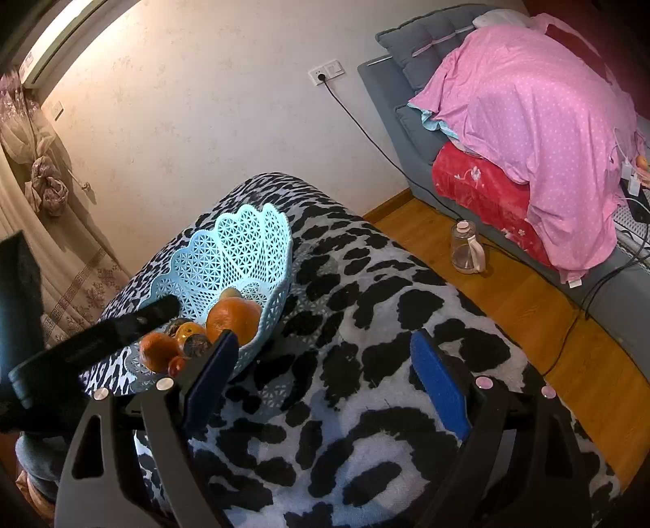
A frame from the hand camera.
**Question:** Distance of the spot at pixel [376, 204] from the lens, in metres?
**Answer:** 1.433 m.

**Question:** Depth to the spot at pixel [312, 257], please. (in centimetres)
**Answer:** 24.2 cm.

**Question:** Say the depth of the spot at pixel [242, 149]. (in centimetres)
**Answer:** 108.5 cm.

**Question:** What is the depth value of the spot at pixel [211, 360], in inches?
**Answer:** 3.4 in.

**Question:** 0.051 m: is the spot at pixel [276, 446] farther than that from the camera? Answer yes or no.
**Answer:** Yes.

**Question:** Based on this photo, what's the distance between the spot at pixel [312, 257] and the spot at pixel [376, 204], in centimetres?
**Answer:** 128.7 cm.

